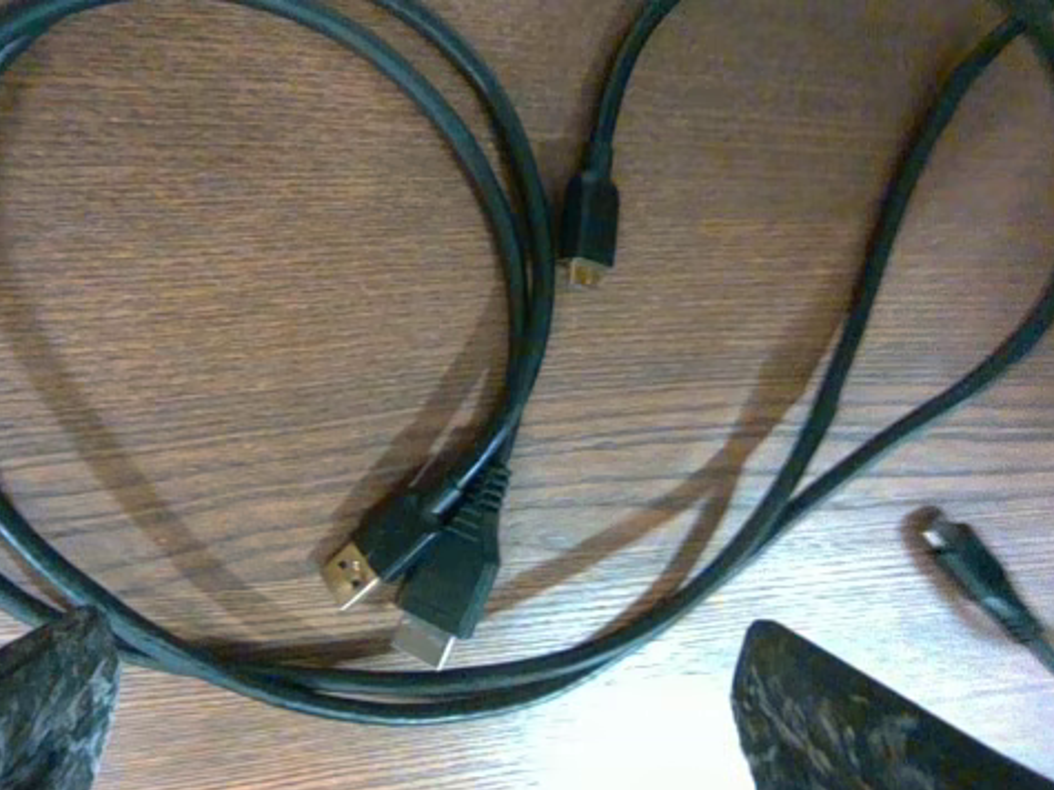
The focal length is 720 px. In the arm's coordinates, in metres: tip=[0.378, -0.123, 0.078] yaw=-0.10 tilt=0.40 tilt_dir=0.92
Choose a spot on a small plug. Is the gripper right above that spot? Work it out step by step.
Small plug: pixel (964, 555)
Spot straight below the gripper: (361, 492)
Offset right in the image ≈ 0.186 m
Offset up in the image ≈ -0.028 m
Image right, in the arm's axes = (cos(yaw), sin(yaw)) = (cos(-0.10), sin(-0.10)) = (0.995, -0.100)
Image up, in the arm's axes = (-sin(yaw), cos(yaw)) = (0.100, 0.995)
Move = offset right × image right + offset up × image up = 0.186 × (0.995, -0.100) + (-0.028) × (0.100, 0.995) = (0.182, -0.046) m
Goal = tip + move = (0.378, -0.123) + (0.182, -0.046) = (0.560, -0.169) m
Length of the move = √(0.182² + (-0.046)²) = 0.188 m
Lined up (within 0.02 m)? 0.188 ≥ 0.02, so no
